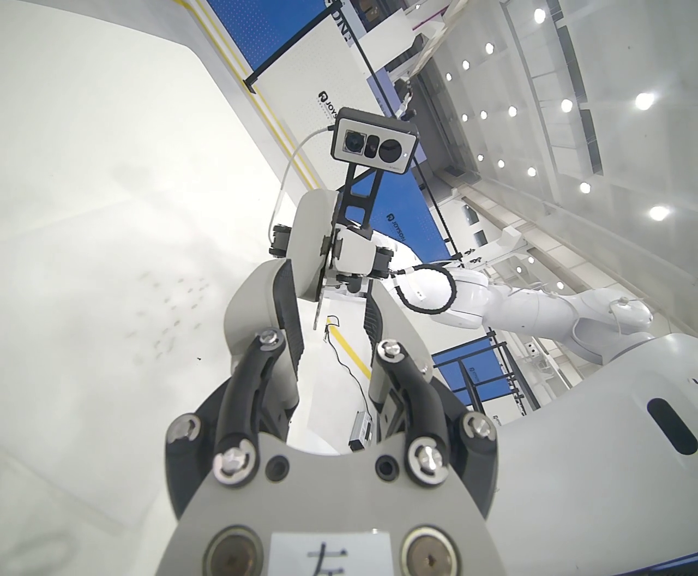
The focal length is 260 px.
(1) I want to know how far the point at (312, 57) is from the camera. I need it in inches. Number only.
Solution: 94
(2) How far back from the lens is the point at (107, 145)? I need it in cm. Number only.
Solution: 26
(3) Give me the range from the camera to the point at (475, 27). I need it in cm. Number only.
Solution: 398
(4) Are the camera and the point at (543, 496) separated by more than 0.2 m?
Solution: Yep.
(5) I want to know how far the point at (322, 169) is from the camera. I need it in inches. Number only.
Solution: 113
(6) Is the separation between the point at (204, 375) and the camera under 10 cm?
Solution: Nope.
